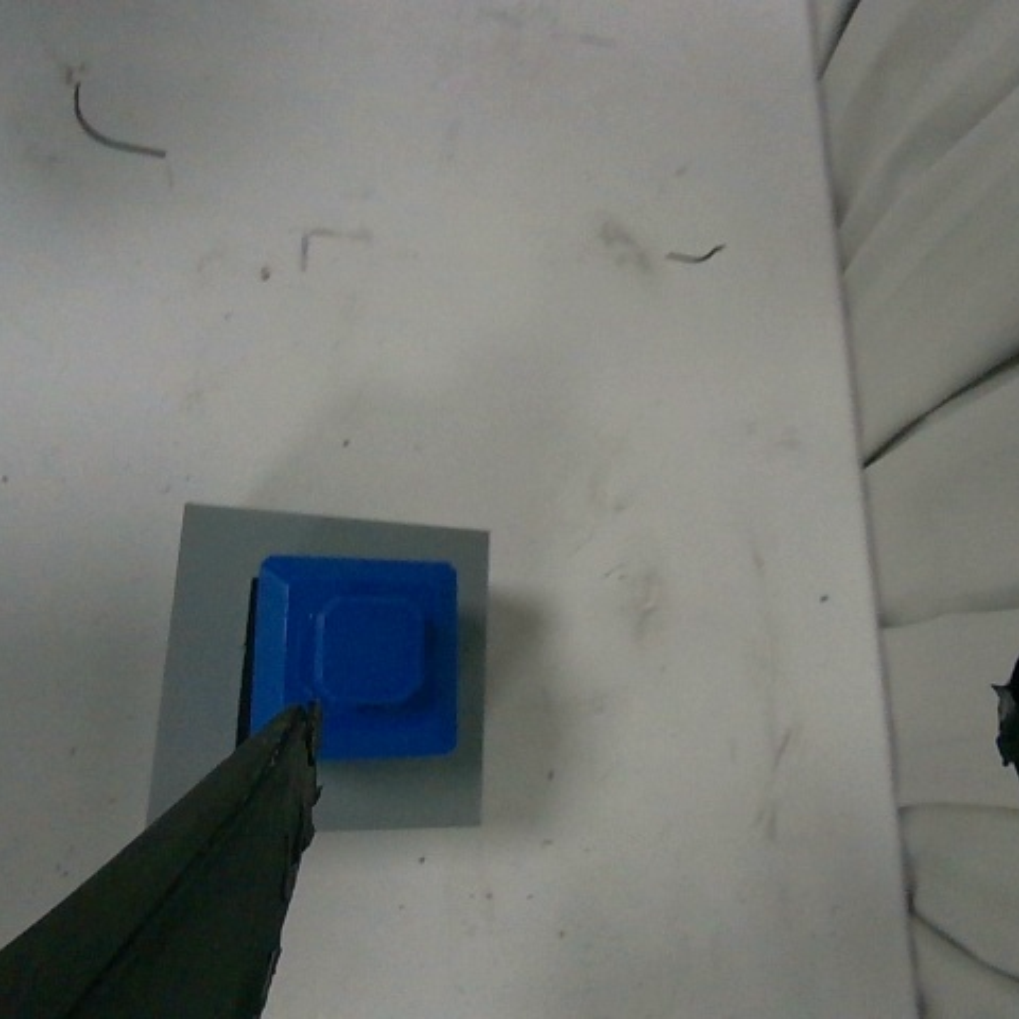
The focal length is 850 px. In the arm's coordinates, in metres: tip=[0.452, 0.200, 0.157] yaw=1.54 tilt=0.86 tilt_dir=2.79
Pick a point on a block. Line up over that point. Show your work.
Block: at (359, 659)
Going straight down, the gripper lands at: (434, 732)
Error right in the picture ≈ -0.019 m
Error up in the picture ≈ 0.014 m
Picture right, in the arm's axes = (cos(yaw), sin(yaw)) = (cos(1.54), sin(1.54)) = (0.031, 1.000)
Picture up, in the arm's axes = (-sin(yaw), cos(yaw)) = (-1.000, 0.031)
Move = error right × picture right + error up × picture up = -0.019 × (0.031, 1.000) + 0.014 × (-1.000, 0.031) = (-0.015, -0.019) m
Goal = tip + move = (0.452, 0.200) + (-0.015, -0.019) = (0.437, 0.181) m
Length of the move = √((-0.015)² + (-0.019)²) = 0.024 m
Lined up before the move (within 0.02 m)? 0.024 ≥ 0.02, so no
